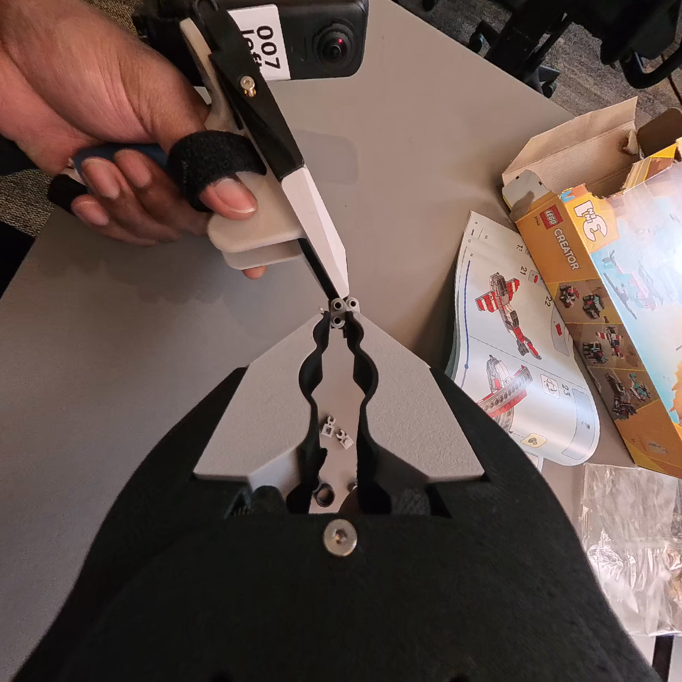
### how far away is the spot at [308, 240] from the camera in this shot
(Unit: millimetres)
around 151 millimetres

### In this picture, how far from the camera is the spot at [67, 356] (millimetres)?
around 186 millimetres

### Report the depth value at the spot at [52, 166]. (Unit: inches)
around 5.8 inches

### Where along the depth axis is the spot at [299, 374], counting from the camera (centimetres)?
around 9.3 centimetres

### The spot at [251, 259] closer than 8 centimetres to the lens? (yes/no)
no

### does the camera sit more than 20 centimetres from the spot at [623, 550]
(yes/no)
yes

